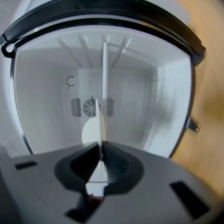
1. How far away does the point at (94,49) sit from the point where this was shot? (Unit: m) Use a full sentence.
The range from the camera to the point at (94,49) is 0.119 m.
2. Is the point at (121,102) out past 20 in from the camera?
No
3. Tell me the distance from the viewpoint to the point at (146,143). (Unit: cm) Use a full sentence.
The range from the camera to the point at (146,143) is 30.7 cm.
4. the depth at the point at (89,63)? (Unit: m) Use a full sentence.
From the lens, the point at (89,63) is about 0.201 m away.
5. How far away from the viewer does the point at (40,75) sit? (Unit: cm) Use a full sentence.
The estimated depth of the point at (40,75) from the camera is 12.5 cm.
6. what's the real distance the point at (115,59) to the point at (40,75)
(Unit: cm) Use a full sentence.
The actual distance between the point at (115,59) and the point at (40,75) is close to 22.2 cm.
